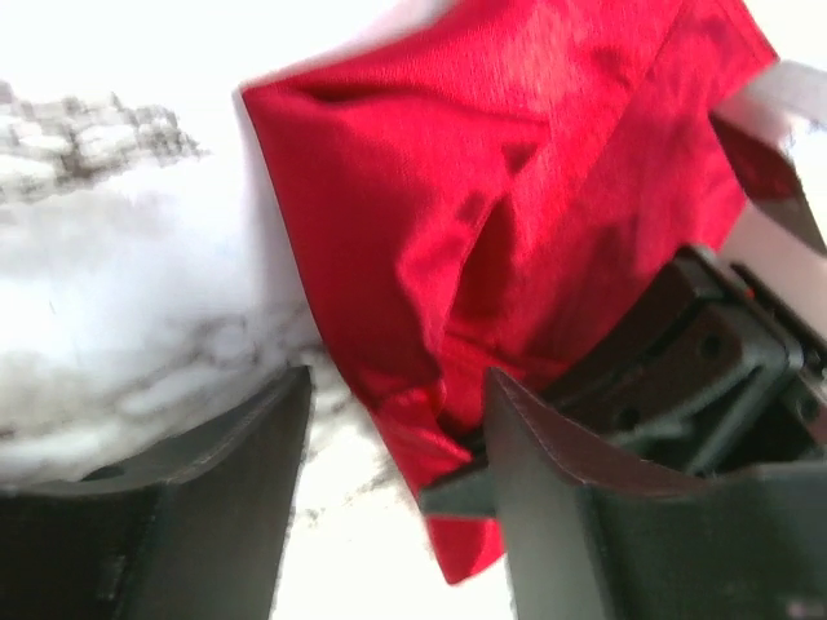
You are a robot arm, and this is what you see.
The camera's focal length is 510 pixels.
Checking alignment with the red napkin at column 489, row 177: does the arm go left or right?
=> Right.
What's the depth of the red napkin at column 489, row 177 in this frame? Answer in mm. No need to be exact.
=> Roughly 149 mm.
